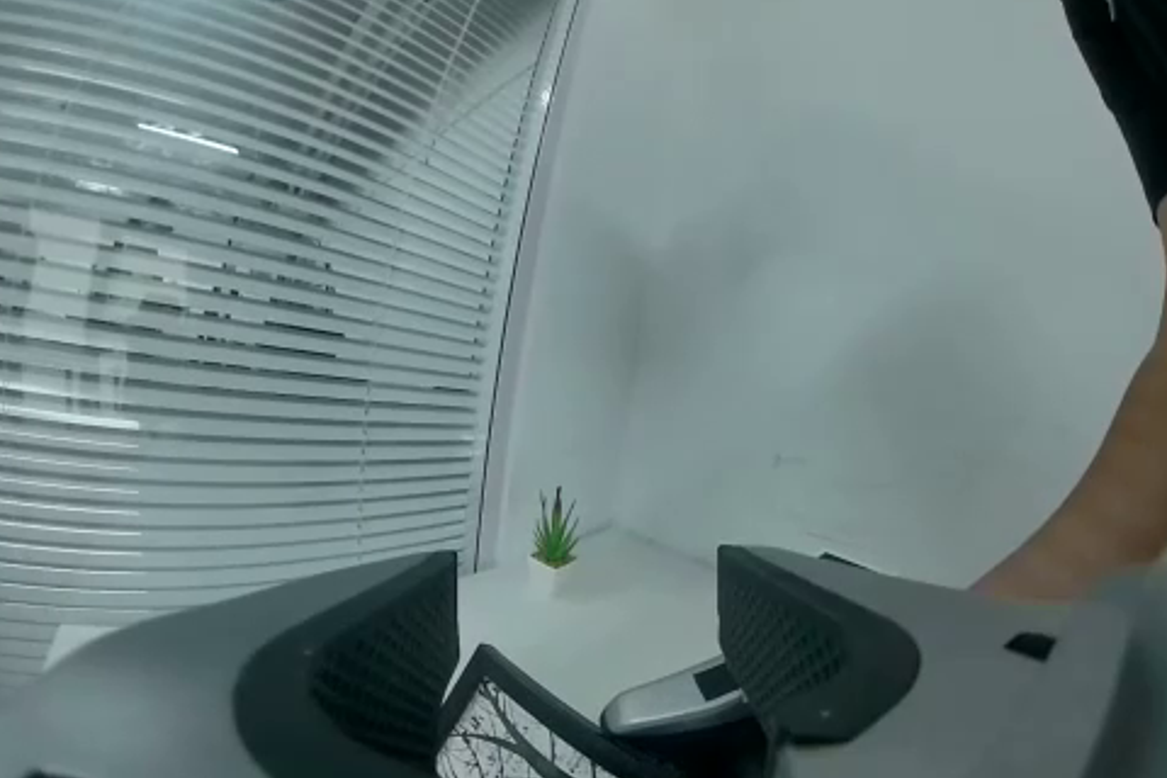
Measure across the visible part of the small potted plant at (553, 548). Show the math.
Physical size ≈ 10.9 cm
Endpoints: (549, 582), (561, 500)
Apparent size = √((561 − 549)² + (582 − 500)²) = 83 px
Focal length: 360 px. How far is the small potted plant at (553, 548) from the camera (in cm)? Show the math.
Distance = focal length × physical size ÷ apparent size = 360 × 10.9 ÷ 83 = 47.3 cm
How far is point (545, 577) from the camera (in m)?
0.440
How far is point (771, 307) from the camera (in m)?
0.562
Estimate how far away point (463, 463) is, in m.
0.483
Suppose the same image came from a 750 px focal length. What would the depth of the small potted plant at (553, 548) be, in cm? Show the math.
Distance = focal length × physical size ÷ apparent size = 750 × 10.9 ÷ 83 = 98.5 cm
